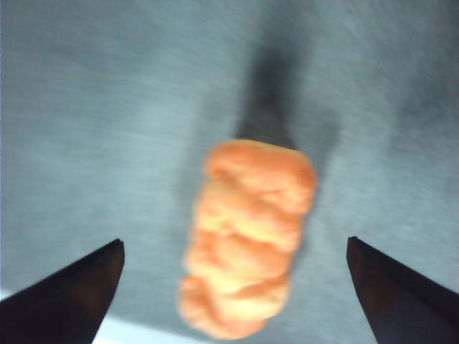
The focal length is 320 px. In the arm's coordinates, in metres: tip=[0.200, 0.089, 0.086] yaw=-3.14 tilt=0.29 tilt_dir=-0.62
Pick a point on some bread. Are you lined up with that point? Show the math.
Bread: at (247, 236)
Where the gripper would land: (249, 225)
Gap right in the picture ≈ 0.000 m
Gap up in the picture ≈ -0.005 m
Picture right, in the arm's axes = (cos(yaw), sin(yaw)) = (cos(-3.14), sin(-3.14)) = (-1.000, -0.002)
Picture up, in the arm's axes = (-sin(yaw), cos(yaw)) = (0.002, -1.000)
Move = gap right × picture right + gap up × picture up = 0.000 × (-1.000, -0.002) + (-0.005) × (0.002, -1.000) = (0.000, 0.005) m
New position = tip + move = (0.200, 0.089) + (0.000, 0.005) = (0.200, 0.094) m
Distance to move = √(0.000² + 0.005²) = 0.005 m
Lined up (within 0.02 m)? 0.005 < 0.02, so yes
